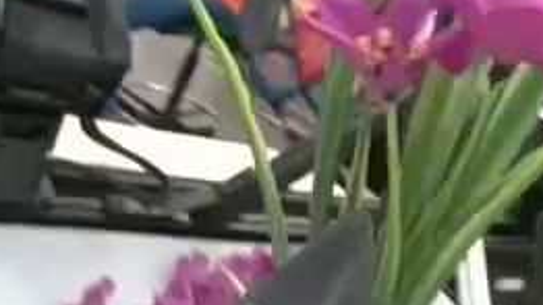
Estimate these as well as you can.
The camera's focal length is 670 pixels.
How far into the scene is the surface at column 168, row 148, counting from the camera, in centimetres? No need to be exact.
63 centimetres

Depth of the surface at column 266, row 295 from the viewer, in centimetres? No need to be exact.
8 centimetres

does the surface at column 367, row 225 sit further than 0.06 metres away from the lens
yes

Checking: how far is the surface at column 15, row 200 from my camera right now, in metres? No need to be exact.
0.45 metres

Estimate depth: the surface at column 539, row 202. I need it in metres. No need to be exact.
0.80 metres

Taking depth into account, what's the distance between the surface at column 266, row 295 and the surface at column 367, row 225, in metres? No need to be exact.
0.03 metres

